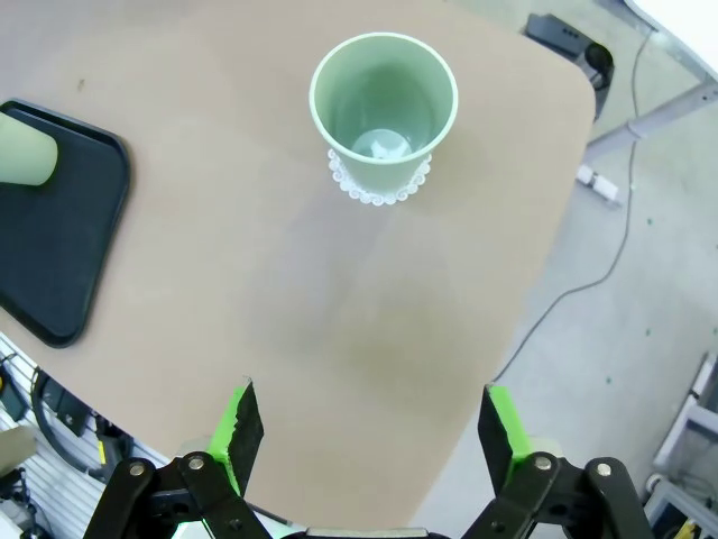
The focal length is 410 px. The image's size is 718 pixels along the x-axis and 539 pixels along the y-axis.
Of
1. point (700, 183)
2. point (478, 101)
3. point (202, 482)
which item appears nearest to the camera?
point (202, 482)

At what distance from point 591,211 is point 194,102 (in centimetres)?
130.8

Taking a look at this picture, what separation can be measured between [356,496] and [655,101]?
1710mm

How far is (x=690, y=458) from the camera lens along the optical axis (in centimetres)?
125.8

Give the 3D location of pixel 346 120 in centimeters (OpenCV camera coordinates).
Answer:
(-1.2, -13.8, 32.1)

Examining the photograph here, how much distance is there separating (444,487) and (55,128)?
1.477 meters

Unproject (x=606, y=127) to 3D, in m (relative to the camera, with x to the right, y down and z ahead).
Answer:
(0.888, -0.574, 1.210)

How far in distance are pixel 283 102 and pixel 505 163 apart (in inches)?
9.10

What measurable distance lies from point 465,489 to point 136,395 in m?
1.264

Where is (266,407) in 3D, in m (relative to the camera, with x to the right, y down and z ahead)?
(-0.096, 0.123, 0.396)

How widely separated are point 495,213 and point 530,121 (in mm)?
108

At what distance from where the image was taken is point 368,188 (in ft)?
1.166

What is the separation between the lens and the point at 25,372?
57.0 centimetres

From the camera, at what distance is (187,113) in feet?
1.259

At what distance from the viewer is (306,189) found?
0.384 m

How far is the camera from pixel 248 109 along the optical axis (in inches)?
15.02

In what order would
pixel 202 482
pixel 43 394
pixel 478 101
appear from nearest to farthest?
pixel 202 482 < pixel 478 101 < pixel 43 394

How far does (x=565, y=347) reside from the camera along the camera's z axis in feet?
4.194

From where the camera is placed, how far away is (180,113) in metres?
0.384

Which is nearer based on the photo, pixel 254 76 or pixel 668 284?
pixel 254 76

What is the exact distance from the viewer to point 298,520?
1.308 ft

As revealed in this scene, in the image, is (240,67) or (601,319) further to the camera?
(601,319)

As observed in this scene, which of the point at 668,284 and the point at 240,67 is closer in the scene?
the point at 240,67
